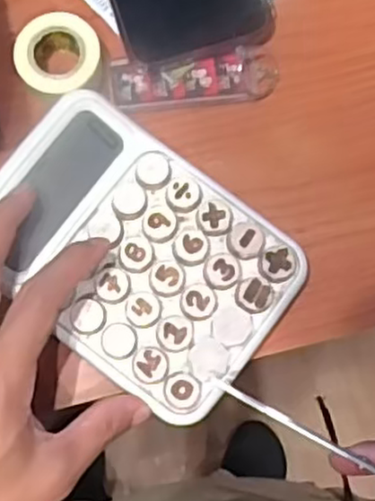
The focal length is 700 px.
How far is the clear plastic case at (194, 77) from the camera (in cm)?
38.2
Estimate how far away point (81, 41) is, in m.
0.361
